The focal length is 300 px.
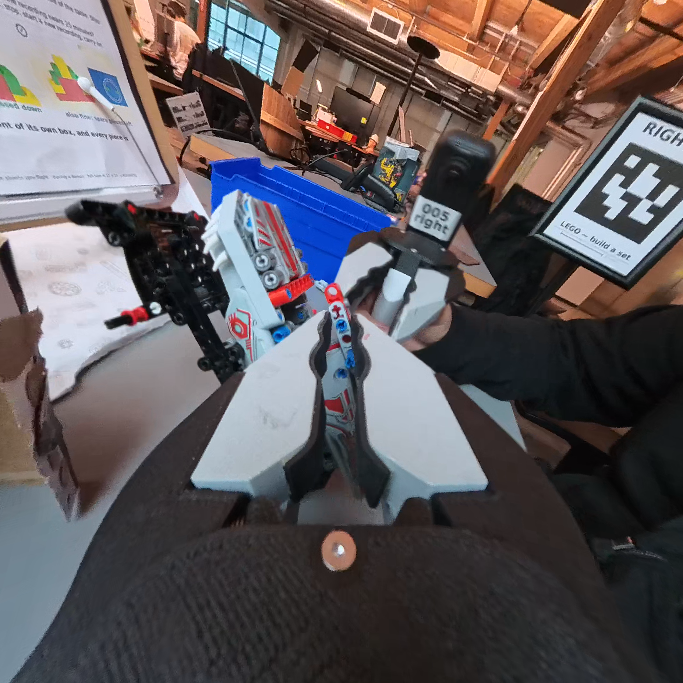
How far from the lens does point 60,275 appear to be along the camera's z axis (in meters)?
0.243

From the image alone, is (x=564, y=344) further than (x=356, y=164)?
No

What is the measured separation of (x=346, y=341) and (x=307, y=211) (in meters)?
0.323

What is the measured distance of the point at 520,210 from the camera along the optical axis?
4.288 ft

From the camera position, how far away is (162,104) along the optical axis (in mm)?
2775

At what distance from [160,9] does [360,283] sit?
22.379ft

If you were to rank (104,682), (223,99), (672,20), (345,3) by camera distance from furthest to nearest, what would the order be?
1. (345,3)
2. (672,20)
3. (223,99)
4. (104,682)

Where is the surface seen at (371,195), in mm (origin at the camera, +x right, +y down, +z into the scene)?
(94, -445, 898)

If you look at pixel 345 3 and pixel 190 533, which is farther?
pixel 345 3

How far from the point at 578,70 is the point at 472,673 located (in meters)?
4.336

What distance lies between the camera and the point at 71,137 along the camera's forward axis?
243 millimetres

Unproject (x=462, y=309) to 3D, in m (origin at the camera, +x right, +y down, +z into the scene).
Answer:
(0.148, -0.040, 0.359)

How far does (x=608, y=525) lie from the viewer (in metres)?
0.281

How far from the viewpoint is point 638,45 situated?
3.739 metres

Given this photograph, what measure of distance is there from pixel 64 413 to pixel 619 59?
685.7cm

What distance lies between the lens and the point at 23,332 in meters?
0.087

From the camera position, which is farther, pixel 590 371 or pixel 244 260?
pixel 590 371

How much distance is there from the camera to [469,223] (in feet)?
8.542

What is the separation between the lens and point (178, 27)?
3521 mm

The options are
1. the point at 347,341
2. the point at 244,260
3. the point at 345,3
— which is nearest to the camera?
the point at 244,260

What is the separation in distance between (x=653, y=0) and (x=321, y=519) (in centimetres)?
590.1

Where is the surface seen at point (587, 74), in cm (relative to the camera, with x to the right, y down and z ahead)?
(362.1, -392.7, 435.1)

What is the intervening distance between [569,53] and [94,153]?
419.9cm
